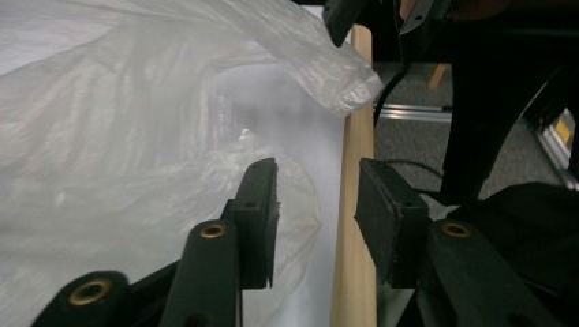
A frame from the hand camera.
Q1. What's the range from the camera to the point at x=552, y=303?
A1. About 0.181 m

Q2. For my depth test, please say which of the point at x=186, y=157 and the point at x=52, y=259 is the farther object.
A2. The point at x=186, y=157

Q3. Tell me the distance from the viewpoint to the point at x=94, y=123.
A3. About 0.255 m

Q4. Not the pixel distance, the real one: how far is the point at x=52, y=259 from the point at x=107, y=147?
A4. About 0.093 m

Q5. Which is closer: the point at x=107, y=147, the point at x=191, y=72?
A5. The point at x=107, y=147

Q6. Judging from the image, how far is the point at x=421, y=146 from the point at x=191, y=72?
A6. About 1.101 m

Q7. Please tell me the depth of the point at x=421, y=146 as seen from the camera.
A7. About 1.199 m

